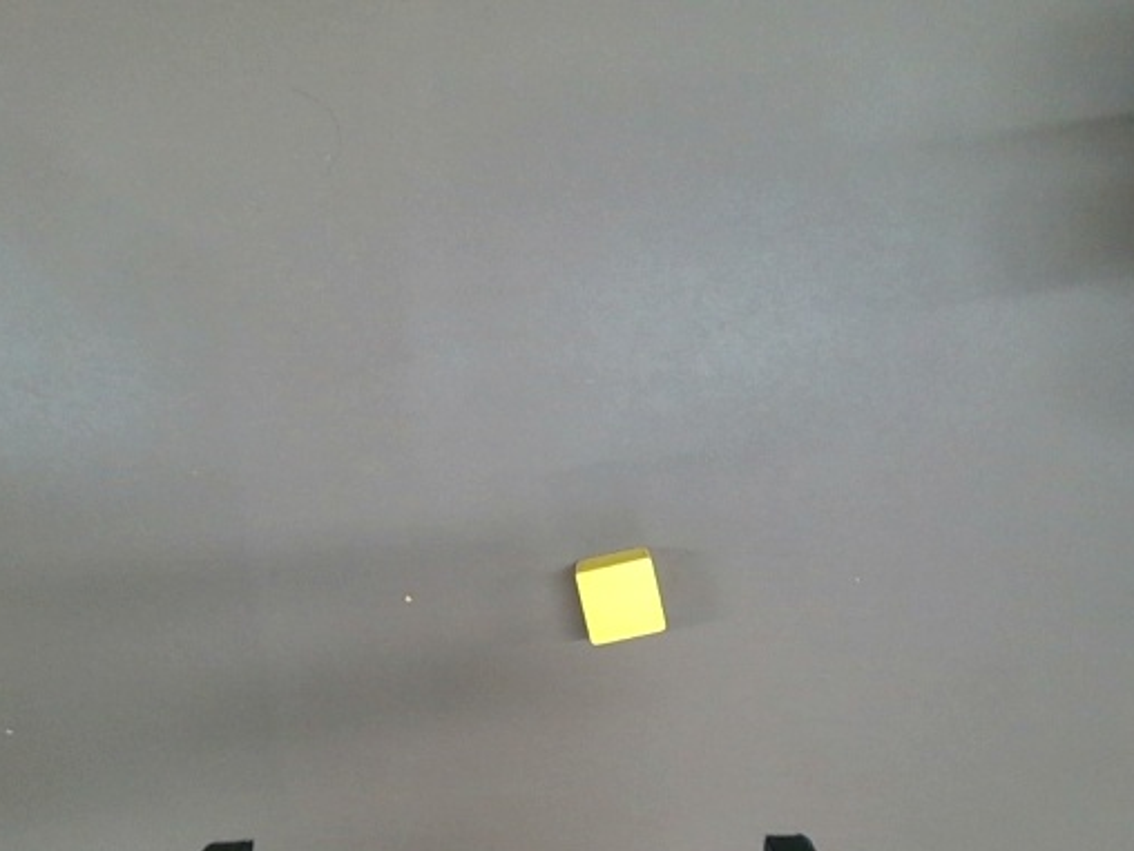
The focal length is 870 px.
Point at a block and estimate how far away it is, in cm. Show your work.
Pixel: (619, 601)
Edge pixels: (609, 552), (630, 639)
Span in pixels = sqrt((630 - 609)**2 + (639 - 552)**2) = 89 px
Real span ~ 5.8 cm
Depth = focal length * real span / span in pixels = 870 * 5.8 / 89 = 56.7 cm
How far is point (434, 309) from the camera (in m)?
0.577
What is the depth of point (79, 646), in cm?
62.1
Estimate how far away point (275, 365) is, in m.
0.586
